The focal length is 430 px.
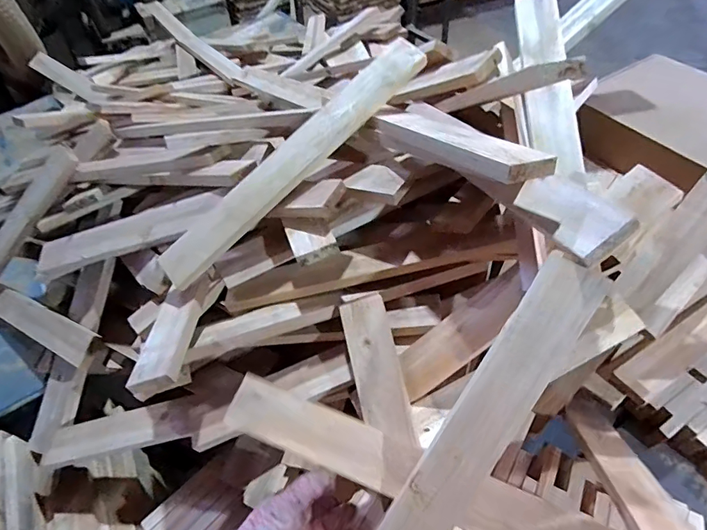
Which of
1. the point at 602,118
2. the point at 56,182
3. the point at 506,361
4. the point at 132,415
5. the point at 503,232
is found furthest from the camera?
the point at 56,182

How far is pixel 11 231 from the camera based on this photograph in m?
0.921

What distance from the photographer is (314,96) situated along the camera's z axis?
865 millimetres

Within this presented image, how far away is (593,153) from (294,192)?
55.7cm

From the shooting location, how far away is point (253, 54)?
140.7cm

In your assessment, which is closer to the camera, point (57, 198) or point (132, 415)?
point (132, 415)

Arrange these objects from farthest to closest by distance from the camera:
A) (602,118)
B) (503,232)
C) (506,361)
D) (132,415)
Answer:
1. (602,118)
2. (132,415)
3. (503,232)
4. (506,361)

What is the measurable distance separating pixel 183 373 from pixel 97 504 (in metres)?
0.355

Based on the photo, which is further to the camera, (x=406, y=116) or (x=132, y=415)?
(x=132, y=415)

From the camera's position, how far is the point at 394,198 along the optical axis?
0.574m

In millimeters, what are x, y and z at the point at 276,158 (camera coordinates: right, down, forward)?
(-112, -157, 634)

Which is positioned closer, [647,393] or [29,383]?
[647,393]

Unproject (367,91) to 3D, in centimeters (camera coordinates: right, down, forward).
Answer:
(2.1, -25.3, 63.0)

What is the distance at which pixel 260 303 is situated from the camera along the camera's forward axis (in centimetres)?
64.5

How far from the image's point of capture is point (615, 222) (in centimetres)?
39.7

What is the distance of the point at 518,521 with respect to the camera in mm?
440

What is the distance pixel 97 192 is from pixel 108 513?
576mm

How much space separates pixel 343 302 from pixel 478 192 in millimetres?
244

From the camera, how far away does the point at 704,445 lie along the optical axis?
670mm

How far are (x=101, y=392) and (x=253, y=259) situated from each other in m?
0.462

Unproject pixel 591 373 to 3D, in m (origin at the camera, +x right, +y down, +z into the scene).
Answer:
(0.372, 0.170, 0.675)

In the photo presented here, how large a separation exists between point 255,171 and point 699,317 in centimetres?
76.3

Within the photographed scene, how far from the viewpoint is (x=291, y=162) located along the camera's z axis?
618 mm
